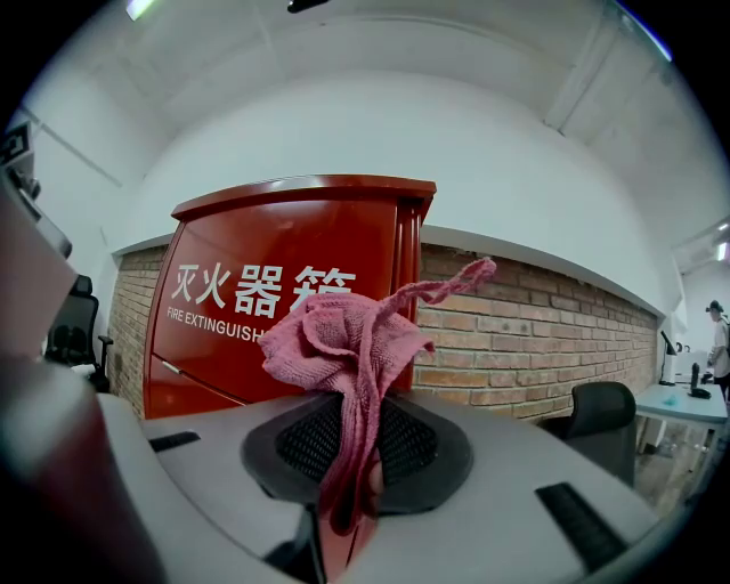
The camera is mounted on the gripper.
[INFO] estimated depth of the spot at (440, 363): 480 millimeters
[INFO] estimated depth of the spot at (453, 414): 65 millimeters
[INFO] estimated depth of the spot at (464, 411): 67 millimeters
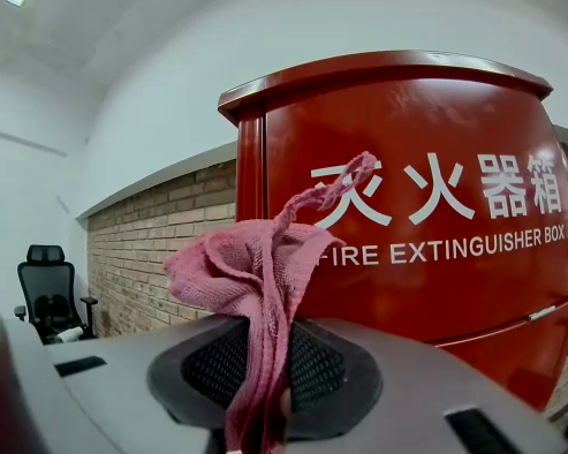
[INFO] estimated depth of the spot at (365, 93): 105 millimeters
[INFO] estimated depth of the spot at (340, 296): 102 millimeters
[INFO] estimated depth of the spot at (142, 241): 793 millimeters
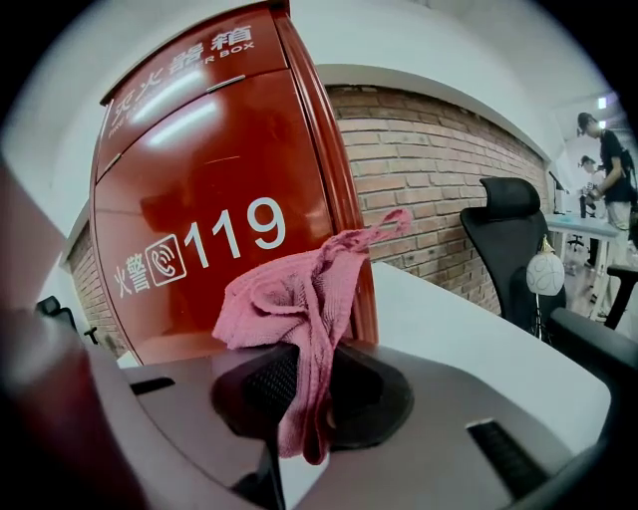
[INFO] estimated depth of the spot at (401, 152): 455 millimeters
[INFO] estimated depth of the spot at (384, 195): 481 millimeters
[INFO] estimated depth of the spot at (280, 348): 84 millimeters
